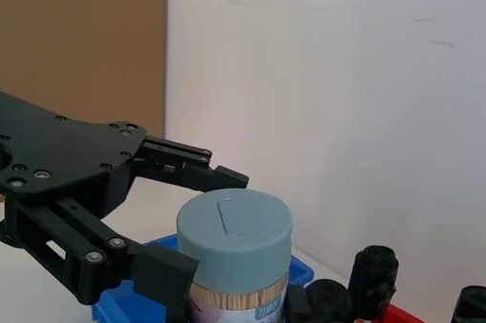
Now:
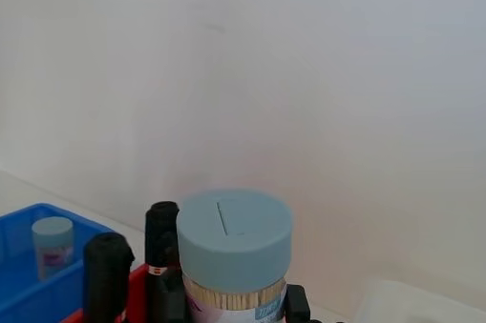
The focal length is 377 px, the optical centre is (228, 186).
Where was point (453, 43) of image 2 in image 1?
out of view
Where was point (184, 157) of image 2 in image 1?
[383, 190]
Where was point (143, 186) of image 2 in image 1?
[327, 214]
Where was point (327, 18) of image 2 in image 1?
out of view
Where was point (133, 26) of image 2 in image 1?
[342, 44]
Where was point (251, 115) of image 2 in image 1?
out of view
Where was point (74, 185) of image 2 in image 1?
hidden
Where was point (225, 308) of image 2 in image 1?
moved
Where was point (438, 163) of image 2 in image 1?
out of view
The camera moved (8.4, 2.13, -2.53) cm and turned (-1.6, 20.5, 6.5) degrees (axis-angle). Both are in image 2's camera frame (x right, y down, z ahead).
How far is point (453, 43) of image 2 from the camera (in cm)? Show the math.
Match in image 1: out of view, so can't triangulate
Depth by eye ~ 37.1 cm
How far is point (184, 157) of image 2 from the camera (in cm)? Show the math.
Match in image 1: (383, 190)
Lens distortion: small
Without the rotation = (383, 190) rotated by (1.6, -20.5, -6.5) degrees = (239, 171)
Disparity in x = 239 - 184 = 55 px
Pixels from centre = 239 - 228 = 11 px
Depth = (focal length * move right - pixels from centre * move ahead) / disparity = (377 * 8.4 - 11 * (-2.53)) / 55 = (3166.8 - (-27.83)) / 55 = 3194.63 / 55 = 58.1 cm
